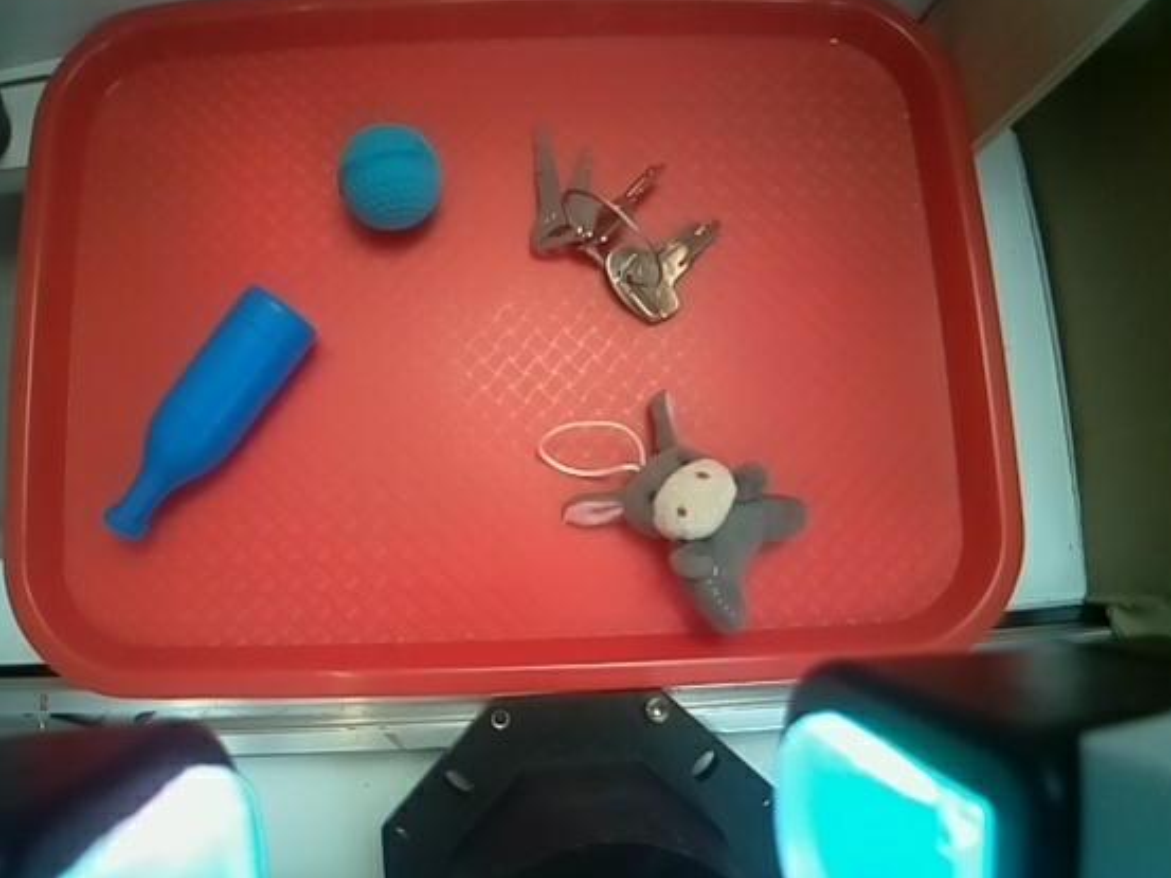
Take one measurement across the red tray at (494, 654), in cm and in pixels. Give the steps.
True span ≈ 40.3 cm
Edges: (16, 351), (996, 323)
Span in the image = √((996 - 16)² + (351 - 323)²) = 980 px
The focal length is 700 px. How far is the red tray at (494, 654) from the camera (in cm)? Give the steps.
Distance = focal length × true span / span in the image = 700 × 40.3 / 980 = 28.8 cm
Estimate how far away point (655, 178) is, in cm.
29.3
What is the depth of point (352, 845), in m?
0.271
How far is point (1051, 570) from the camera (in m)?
0.300
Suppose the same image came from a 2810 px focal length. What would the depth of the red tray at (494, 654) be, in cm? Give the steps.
Distance = focal length × true span / span in the image = 2810 × 40.3 / 980 = 115.6 cm
